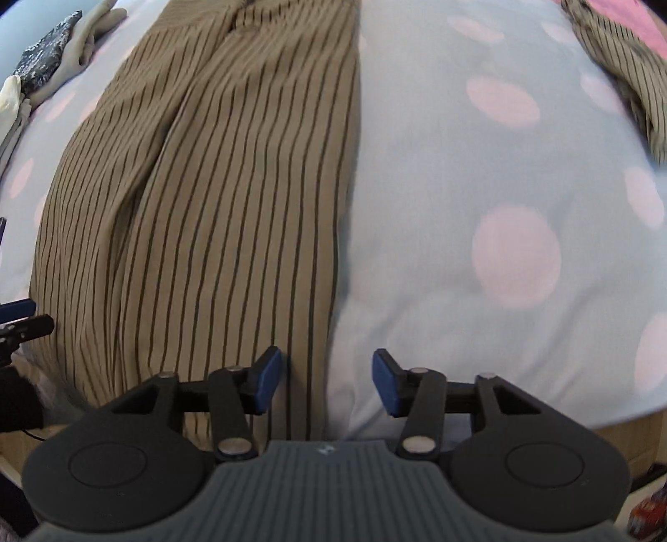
Tell me the distance between the spot at pixel column 198, row 71 and the spot at pixel column 548, row 243. Give it in m. 0.327 m.
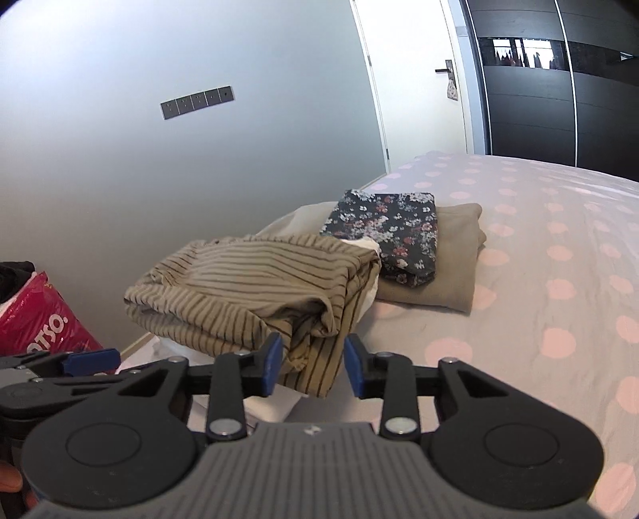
Tell me the distance between the spot at pixel column 372, row 149 and the spot at pixel column 207, row 446. Give it in m. 2.456 m.
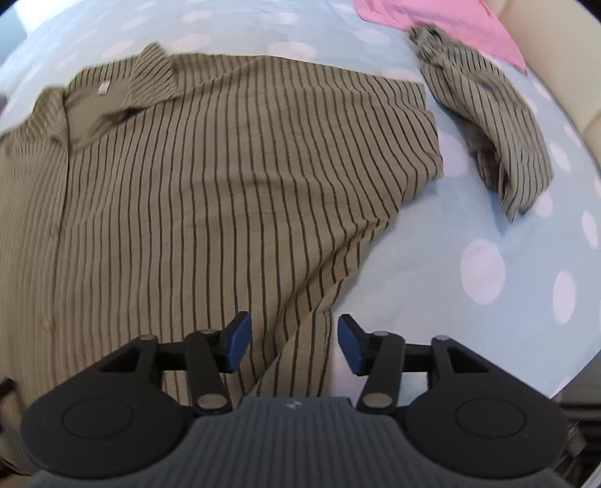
Tell me the distance between the spot at pixel column 444, row 83 and the spot at pixel column 497, row 172. Give it in m. 0.171 m.
